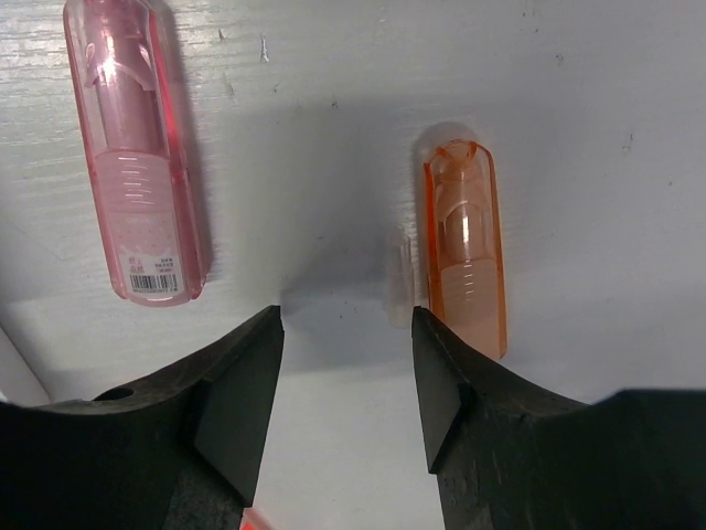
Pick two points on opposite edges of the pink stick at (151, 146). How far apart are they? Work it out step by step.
Actual size ≈ 2.8 cm
Endpoints: (86, 159), (193, 139)
Size in pixels = √((193 - 86)² + (159 - 139)²) = 109 px
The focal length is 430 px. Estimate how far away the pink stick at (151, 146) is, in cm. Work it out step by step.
Distance = focal length × actual size / size in pixels = 430 × 2.8 / 109 = 11.0 cm
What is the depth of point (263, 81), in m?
0.117
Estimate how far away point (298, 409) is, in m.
0.181
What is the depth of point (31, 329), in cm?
14.8
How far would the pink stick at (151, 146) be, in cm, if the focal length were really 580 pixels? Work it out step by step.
Distance = focal length × actual size / size in pixels = 580 × 2.8 / 109 = 14.9 cm
